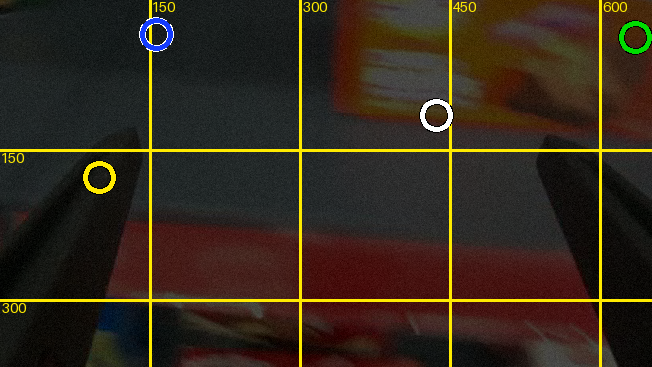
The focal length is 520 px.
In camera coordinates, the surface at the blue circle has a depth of 383 millimetres.
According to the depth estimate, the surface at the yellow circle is 100 millimetres from the camera.
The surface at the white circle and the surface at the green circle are 105 millimetres apart.
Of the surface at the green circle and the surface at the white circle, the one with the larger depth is the surface at the white circle.
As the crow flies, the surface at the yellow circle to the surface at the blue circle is 316 millimetres.
